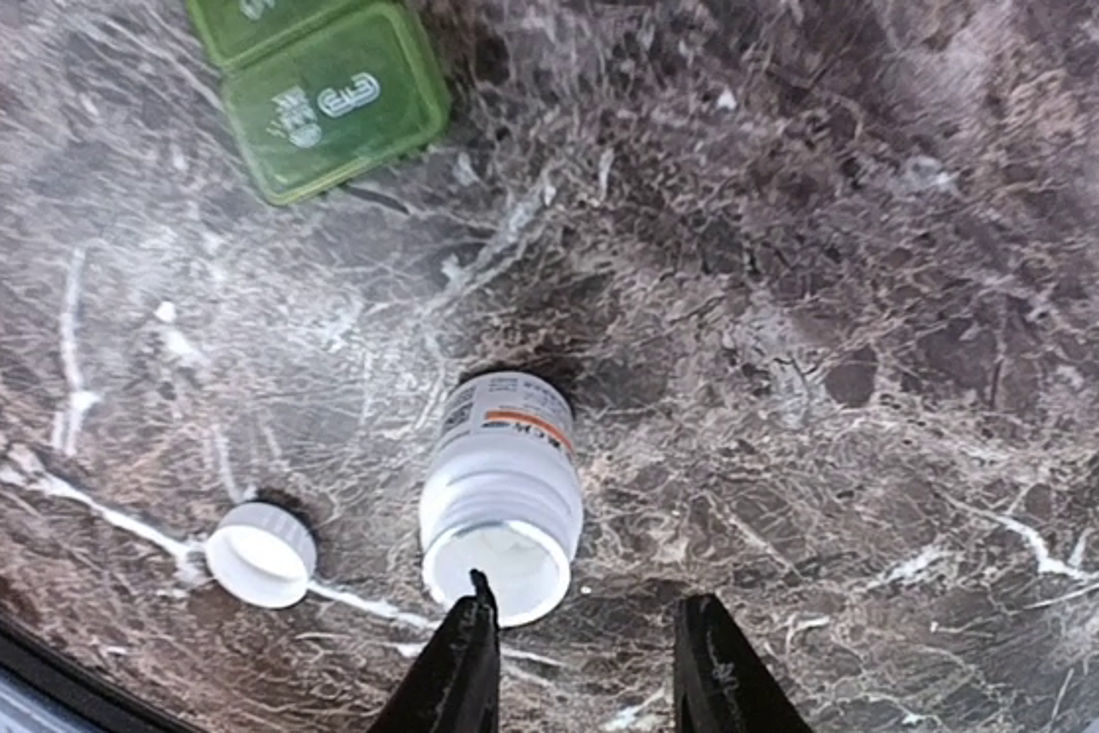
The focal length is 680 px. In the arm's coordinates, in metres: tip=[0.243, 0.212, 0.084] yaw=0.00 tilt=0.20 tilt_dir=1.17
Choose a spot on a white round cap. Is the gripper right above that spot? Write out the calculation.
White round cap: pixel (262, 556)
Spot straight below the gripper: (578, 548)
Error right in the image ≈ -0.084 m
Error up in the image ≈ -0.039 m
Image right, in the arm's axes = (cos(yaw), sin(yaw)) = (cos(0.00), sin(0.00)) = (1.000, 0.000)
Image up, in the arm's axes = (-sin(yaw), cos(yaw)) = (0.000, 1.000)
Move = error right · image right + error up · image up = -0.084 · (1.000, 0.000) + (-0.039) · (0.000, 1.000) = (-0.084, -0.039) m
Goal = tip + move = (0.243, 0.212) + (-0.084, -0.039) = (0.159, 0.173) m
Distance to move = √((-0.084)² + (-0.039)²) = 0.093 m
Lined up (within 0.02 m)? 0.093 ≥ 0.02, so no
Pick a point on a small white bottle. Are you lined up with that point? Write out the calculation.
Small white bottle: pixel (499, 507)
Spot straight below the gripper: (578, 548)
Error right in the image ≈ -0.014 m
Error up in the image ≈ 0.008 m
Image right, in the arm's axes = (cos(yaw), sin(yaw)) = (cos(0.00), sin(0.00)) = (1.000, 0.000)
Image up, in the arm's axes = (-sin(yaw), cos(yaw)) = (0.000, 1.000)
Move = error right · image right + error up · image up = -0.014 · (1.000, 0.000) + 0.008 · (0.000, 1.000) = (-0.014, 0.008) m
Goal = tip + move = (0.243, 0.212) + (-0.014, 0.008) = (0.229, 0.220) m
Distance to move = √((-0.014)² + 0.008²) = 0.016 m
Lined up (within 0.02 m)? 0.016 < 0.02, so yes
